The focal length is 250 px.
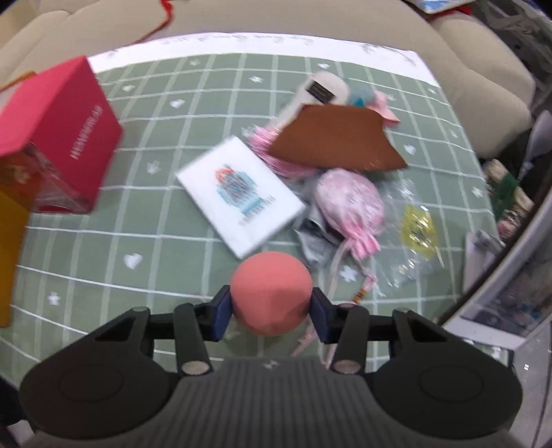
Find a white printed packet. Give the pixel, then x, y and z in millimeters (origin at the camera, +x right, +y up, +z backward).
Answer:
(242, 196), at (-25, 30, -215)

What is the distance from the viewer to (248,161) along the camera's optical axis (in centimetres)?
22.6

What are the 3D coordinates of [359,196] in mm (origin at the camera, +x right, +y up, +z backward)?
(68, 27, -192)

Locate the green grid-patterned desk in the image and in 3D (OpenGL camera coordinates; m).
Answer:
(145,286), at (-0.108, -0.047, -0.200)

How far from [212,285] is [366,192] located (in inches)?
5.74

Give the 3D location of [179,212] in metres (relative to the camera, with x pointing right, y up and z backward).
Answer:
(-0.084, 0.018, -0.225)

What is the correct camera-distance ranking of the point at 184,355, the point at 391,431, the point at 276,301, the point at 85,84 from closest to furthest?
the point at 391,431 < the point at 184,355 < the point at 276,301 < the point at 85,84

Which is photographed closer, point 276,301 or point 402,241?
point 276,301

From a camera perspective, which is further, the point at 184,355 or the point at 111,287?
the point at 111,287

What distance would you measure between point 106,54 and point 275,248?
504 mm

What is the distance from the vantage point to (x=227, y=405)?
4.4 cm

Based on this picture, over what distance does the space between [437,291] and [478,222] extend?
0.113m

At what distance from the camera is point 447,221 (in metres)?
0.235

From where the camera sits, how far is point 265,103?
0.279m

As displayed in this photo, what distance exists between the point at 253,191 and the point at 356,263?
10.8cm

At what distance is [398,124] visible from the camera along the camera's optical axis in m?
0.280

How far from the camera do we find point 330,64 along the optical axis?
32.0 cm

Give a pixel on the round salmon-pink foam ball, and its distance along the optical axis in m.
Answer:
(270,293), 0.124 m

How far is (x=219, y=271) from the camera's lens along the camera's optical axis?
8.21 inches

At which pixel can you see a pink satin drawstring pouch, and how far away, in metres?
(348,203), 0.188 metres

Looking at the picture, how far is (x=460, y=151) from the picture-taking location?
10.79 inches
